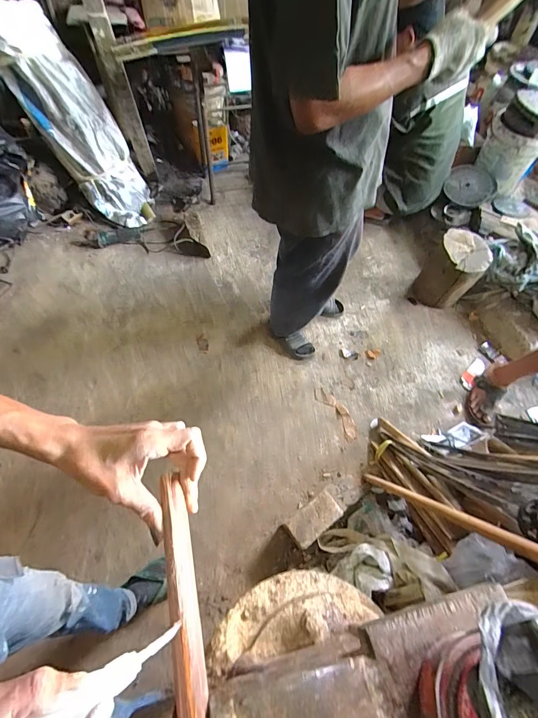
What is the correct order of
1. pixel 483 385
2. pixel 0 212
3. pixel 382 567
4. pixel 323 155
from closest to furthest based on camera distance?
pixel 323 155 → pixel 382 567 → pixel 483 385 → pixel 0 212

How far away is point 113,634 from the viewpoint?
3.426ft

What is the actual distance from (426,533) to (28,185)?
2.20m

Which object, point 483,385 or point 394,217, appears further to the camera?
point 394,217

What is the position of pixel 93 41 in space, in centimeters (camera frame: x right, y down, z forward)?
(-76.4, -138.0, 155.3)

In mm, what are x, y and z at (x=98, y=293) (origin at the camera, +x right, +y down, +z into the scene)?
(-793, -304, 1661)

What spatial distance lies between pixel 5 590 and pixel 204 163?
7.082 ft

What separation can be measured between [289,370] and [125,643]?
3.371ft

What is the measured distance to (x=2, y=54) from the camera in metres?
1.47

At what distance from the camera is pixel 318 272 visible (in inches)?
42.61

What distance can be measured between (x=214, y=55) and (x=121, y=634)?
7.526 feet

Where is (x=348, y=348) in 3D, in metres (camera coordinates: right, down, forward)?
(0.350, -0.045, 1.580)

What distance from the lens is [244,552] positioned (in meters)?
1.14

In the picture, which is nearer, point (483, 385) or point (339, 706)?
point (339, 706)

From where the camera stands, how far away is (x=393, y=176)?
5.889 feet

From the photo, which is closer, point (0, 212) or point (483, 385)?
point (483, 385)

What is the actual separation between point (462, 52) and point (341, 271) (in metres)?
0.58

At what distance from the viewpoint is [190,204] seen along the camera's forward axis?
2012 mm

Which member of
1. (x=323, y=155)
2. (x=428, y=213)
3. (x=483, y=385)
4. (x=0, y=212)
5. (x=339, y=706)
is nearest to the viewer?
(x=339, y=706)

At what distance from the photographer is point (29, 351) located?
163.8 centimetres

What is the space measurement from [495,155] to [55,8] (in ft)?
7.61

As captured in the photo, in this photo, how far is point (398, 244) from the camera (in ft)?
6.63

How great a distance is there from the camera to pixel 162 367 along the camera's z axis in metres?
1.53
